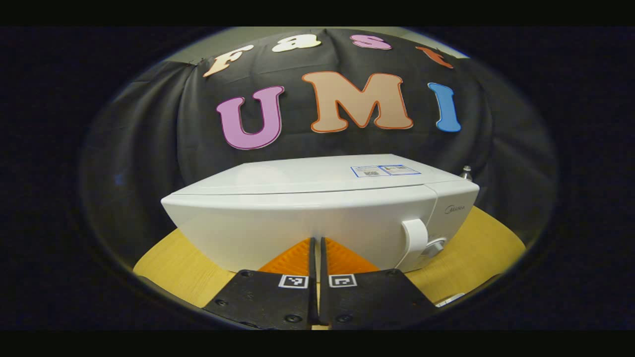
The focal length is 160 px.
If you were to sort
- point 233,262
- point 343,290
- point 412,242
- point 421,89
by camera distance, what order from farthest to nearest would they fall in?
point 421,89
point 233,262
point 412,242
point 343,290

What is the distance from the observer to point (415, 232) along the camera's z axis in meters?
0.120

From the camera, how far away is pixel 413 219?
0.420 ft

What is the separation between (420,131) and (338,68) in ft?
1.293

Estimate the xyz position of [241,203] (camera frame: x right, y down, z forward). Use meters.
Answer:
(-0.069, 0.021, 0.131)

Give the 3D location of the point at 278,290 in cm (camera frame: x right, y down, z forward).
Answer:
(-2.0, 6.3, 6.1)

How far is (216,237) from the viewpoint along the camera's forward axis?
15.2cm

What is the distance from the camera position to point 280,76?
1.413 feet

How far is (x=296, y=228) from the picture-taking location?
0.133 m

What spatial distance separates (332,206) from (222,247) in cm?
16.1

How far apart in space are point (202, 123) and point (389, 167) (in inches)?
27.89

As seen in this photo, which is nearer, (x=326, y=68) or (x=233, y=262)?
(x=233, y=262)

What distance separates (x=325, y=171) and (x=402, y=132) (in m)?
0.419

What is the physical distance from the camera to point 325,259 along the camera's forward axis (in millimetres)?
102

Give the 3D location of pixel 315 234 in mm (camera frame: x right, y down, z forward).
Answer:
(-2, 53, 136)

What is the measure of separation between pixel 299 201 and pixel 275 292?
8.4cm

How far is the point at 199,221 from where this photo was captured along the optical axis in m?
0.141

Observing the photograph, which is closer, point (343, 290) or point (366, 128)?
point (343, 290)

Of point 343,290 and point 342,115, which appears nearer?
point 343,290

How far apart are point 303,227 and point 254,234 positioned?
53 mm

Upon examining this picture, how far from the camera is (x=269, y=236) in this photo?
0.461 feet

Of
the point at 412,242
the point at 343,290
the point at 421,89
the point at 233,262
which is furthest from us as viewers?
the point at 421,89

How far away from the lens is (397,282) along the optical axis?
0.205ft
